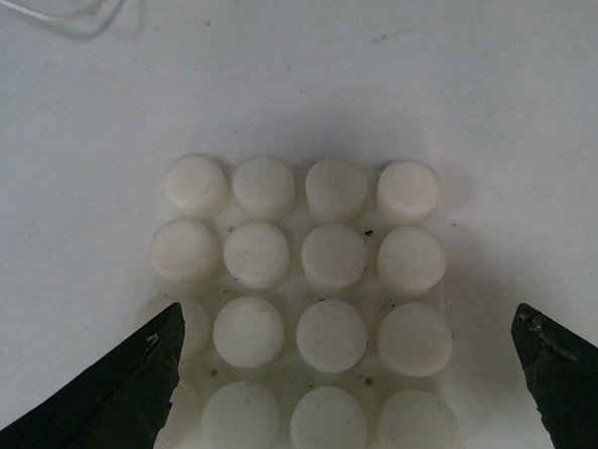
> The point at x=473, y=138 is less than 43 cm from camera, true?
Yes.
> From the point at x=421, y=201, how far is the point at x=248, y=336? Tell me briefly.
Roughly 8.8 cm in a straight line.
> ok so the point at x=155, y=308 and the point at x=110, y=49, which one is further away from the camera in this shot
Tell me briefly.
It would be the point at x=110, y=49.
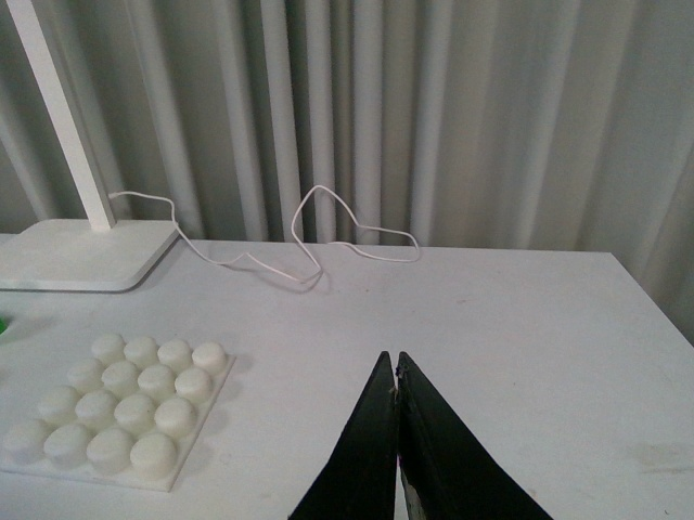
> The point at x=53, y=425 is less than 80 cm from camera, true?
Yes.
> From the point at x=542, y=48, how far is the point at x=586, y=98? Tell me briefly.
Roughly 8.2 cm in a straight line.
> ok so the point at x=586, y=98 and the point at x=124, y=453, which one is further away from the camera in this shot
Tell me briefly.
It would be the point at x=586, y=98.
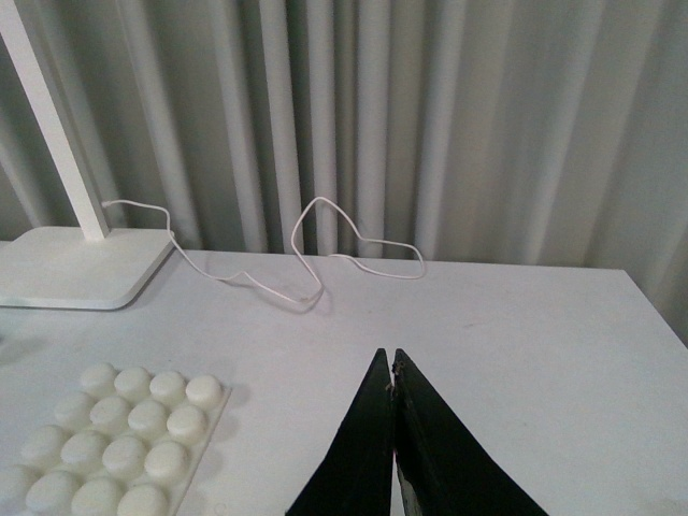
> The point at x=119, y=456 is less than 50 cm from camera, true?
Yes.
> From the point at x=42, y=425, how far is the point at x=490, y=81? Tell me briefly.
Roughly 54.0 cm in a straight line.
> ok so the point at x=61, y=366 and the point at x=42, y=425, which one is further away from the camera in this shot
Tell me briefly.
It would be the point at x=61, y=366.
